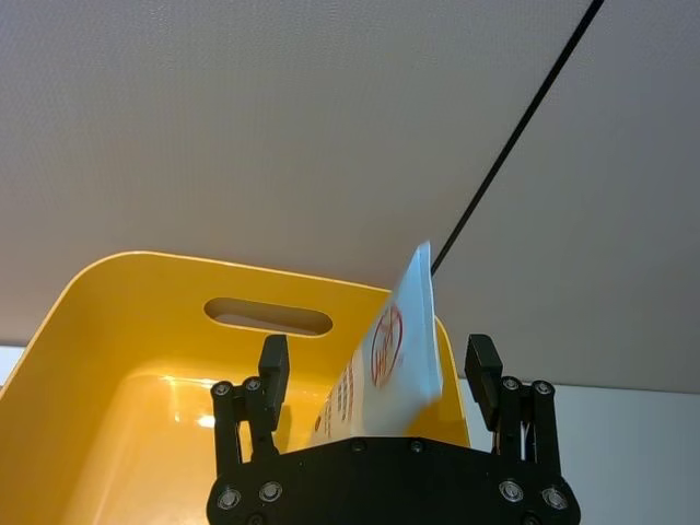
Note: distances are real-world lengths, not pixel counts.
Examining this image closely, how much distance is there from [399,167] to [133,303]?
0.566 feet

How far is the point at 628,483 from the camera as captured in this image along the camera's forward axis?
0.355 meters

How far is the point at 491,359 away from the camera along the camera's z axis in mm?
159

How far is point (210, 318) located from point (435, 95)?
18.8cm

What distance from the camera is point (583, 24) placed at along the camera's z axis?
0.489ft

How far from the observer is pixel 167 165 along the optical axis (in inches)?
7.43

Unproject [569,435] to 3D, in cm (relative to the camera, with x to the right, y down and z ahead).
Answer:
(18.6, 14.8, 36.4)

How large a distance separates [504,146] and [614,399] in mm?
329

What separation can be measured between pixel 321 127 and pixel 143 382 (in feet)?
0.739

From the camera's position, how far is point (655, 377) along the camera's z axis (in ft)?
1.273

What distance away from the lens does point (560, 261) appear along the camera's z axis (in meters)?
0.252

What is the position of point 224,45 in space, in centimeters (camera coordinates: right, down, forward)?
(-4.5, -7.6, 15.0)

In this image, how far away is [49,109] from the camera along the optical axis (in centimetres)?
16.6

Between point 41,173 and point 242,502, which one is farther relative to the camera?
point 41,173

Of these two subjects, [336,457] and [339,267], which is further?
[339,267]

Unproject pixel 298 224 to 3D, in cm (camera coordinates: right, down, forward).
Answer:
(-2.8, -1.9, 22.1)

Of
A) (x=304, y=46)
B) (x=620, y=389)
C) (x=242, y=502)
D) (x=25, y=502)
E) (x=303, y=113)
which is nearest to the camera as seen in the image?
(x=242, y=502)

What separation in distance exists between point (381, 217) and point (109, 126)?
0.126 metres

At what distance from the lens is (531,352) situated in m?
0.339

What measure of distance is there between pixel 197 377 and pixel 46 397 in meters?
0.109

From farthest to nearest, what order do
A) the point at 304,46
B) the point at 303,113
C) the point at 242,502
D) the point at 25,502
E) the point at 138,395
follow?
the point at 138,395
the point at 25,502
the point at 303,113
the point at 304,46
the point at 242,502

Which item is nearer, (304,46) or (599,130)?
(304,46)

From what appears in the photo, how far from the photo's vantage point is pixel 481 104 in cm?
17.1
